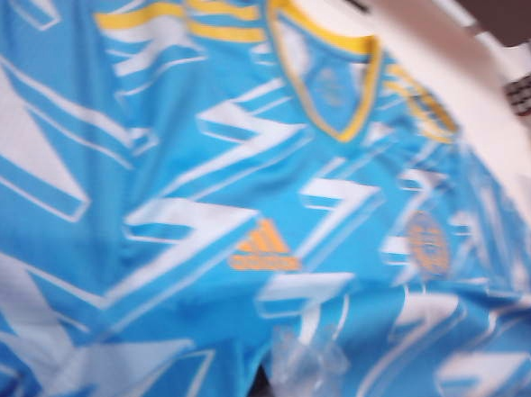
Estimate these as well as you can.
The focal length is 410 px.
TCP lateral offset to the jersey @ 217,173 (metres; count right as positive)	-0.031
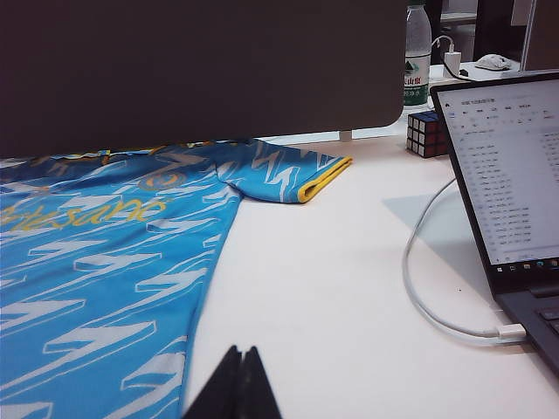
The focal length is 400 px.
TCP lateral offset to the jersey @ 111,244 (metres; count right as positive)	-0.203
